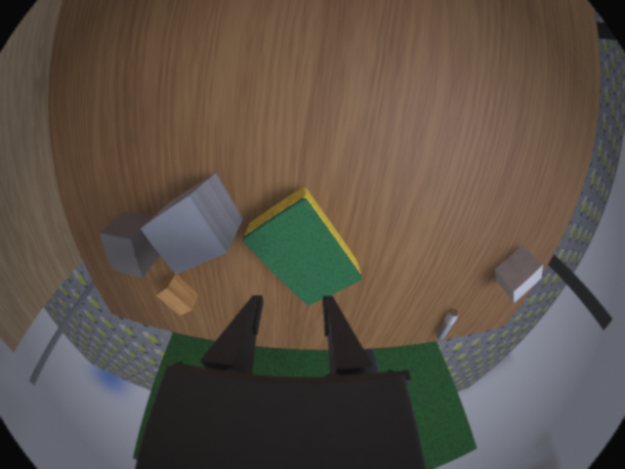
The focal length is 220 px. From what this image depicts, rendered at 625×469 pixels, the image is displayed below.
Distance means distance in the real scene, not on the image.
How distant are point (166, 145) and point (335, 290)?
21.5 cm

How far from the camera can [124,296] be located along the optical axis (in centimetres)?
26.5

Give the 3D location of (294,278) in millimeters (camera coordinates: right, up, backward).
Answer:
(-17, -42, -207)

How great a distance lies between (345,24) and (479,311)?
46.3cm

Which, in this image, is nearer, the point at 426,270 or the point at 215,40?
the point at 215,40

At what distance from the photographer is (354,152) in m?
0.180

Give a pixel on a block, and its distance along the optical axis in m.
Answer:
[194, 226], 0.146 m

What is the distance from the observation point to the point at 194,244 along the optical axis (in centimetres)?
15.4

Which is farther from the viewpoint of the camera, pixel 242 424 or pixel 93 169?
pixel 93 169

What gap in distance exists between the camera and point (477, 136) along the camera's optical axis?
16.9 cm

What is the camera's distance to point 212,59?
0.130m

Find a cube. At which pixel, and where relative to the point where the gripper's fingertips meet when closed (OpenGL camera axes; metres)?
(129, 244), offset (-0.159, 0.028, -0.036)

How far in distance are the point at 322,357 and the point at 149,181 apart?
614mm

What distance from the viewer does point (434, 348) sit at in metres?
0.628

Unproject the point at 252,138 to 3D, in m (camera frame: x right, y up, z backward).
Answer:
(-0.050, 0.079, -0.169)

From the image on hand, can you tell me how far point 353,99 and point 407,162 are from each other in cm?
7.5

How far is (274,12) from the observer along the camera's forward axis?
0.113 m

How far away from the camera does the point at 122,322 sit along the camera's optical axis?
5.439 feet

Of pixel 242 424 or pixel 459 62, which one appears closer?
pixel 242 424

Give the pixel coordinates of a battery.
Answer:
(447,323)

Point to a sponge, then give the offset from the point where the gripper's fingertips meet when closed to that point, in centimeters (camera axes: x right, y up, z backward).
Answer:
(303, 248), offset (0.4, 2.5, -6.5)
